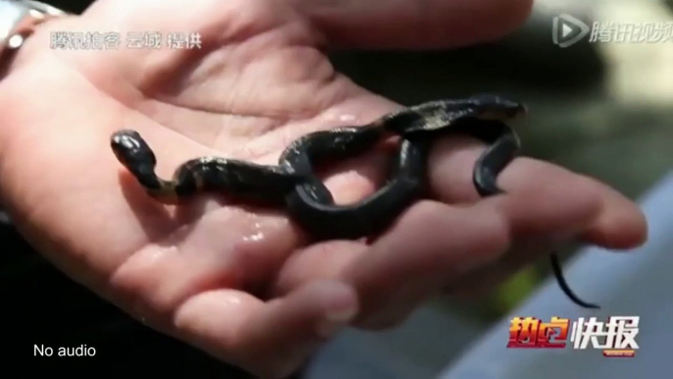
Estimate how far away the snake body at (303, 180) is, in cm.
64.0
